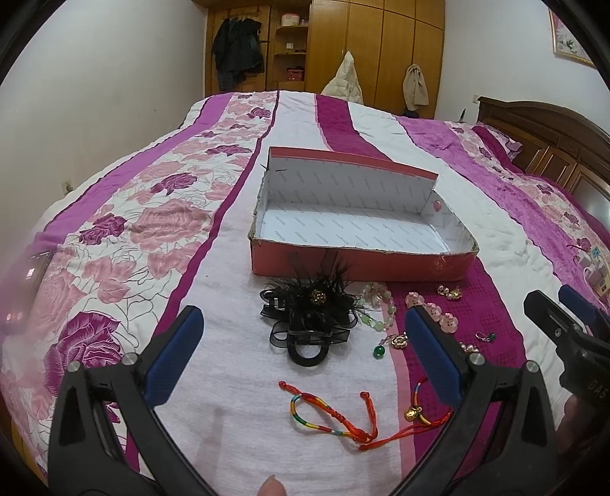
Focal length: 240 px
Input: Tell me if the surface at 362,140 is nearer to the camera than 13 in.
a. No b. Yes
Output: a
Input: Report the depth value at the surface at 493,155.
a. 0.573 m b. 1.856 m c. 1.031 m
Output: c
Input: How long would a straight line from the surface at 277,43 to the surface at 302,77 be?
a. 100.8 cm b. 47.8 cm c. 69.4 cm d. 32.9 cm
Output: c
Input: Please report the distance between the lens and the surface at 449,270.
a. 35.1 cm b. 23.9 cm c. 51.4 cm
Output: b
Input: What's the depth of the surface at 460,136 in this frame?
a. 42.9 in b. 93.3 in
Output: a
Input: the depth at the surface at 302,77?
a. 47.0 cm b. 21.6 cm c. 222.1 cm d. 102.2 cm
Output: c
